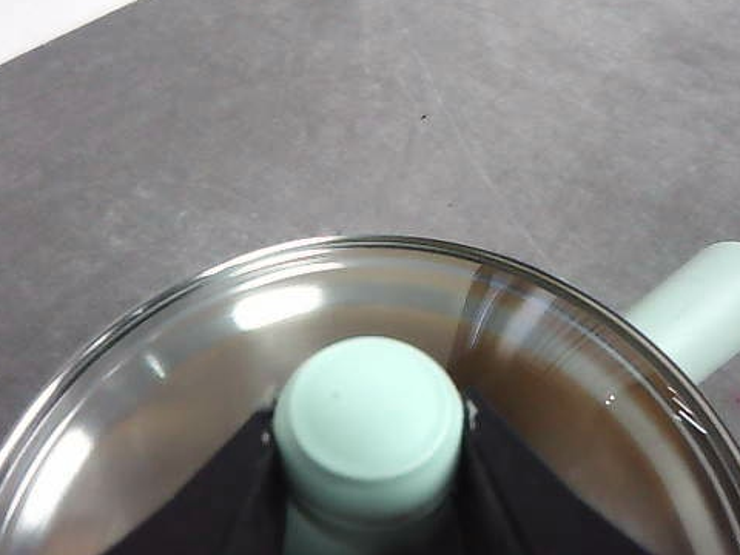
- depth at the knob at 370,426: 0.101 m
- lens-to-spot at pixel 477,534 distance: 0.095 m
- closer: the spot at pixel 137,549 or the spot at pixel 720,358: the spot at pixel 137,549
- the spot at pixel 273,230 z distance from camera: 0.408 m
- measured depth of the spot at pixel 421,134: 0.471 m
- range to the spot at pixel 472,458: 0.096 m
